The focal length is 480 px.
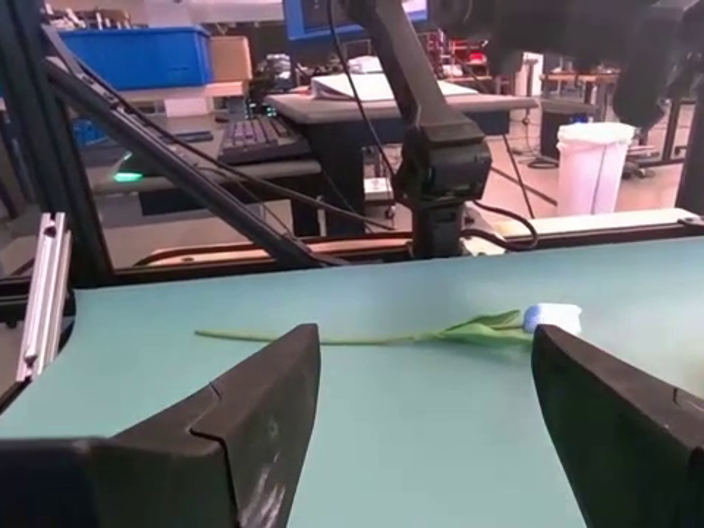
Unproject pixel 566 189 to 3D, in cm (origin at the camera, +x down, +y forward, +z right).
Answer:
(-48.8, 304.0, 141.9)

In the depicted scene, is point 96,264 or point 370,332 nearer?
point 370,332

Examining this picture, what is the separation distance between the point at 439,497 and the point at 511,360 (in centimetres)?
14.3

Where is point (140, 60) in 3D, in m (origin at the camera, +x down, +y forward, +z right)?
(-0.743, 1.787, -0.772)

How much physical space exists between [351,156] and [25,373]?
0.574m

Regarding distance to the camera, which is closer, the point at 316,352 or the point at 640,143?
the point at 316,352

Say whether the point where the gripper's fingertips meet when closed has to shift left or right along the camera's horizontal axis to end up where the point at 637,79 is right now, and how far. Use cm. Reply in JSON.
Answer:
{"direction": "right", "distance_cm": 12.0}

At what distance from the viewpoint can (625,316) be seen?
0.407 metres

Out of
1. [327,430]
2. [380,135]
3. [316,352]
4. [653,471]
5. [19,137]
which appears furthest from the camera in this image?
[380,135]

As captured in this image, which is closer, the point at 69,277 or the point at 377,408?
the point at 377,408

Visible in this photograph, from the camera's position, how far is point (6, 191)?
10.369 ft

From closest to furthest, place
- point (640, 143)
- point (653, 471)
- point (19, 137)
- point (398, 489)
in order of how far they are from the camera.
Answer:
point (653, 471), point (398, 489), point (19, 137), point (640, 143)

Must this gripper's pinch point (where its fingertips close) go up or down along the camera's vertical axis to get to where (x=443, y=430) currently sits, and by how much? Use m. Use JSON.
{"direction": "down", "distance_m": 0.089}

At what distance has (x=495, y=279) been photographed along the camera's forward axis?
0.467 meters

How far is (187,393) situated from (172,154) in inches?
8.68

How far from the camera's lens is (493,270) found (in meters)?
0.478

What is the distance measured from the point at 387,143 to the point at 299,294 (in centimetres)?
44.9

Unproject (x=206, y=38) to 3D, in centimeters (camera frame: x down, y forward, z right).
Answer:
(-90.6, 195.0, -58.4)

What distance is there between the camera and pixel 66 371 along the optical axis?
1.292 ft

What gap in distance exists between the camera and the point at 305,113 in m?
0.830

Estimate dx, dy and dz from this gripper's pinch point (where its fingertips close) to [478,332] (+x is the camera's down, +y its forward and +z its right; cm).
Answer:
(3.7, 27.4, 8.6)

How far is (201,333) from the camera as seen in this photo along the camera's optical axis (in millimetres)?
429

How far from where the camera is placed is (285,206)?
0.801 meters

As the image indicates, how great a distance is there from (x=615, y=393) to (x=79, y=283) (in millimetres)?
514

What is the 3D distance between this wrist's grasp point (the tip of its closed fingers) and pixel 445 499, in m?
0.189

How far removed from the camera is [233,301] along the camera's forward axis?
45.0 centimetres

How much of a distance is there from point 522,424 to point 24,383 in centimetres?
38.4
